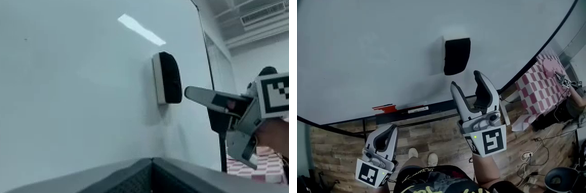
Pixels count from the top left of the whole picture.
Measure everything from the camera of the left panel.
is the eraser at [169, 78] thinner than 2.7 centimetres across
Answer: no
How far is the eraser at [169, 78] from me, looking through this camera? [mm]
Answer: about 302 millimetres
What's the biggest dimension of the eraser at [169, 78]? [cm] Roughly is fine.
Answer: about 11 centimetres
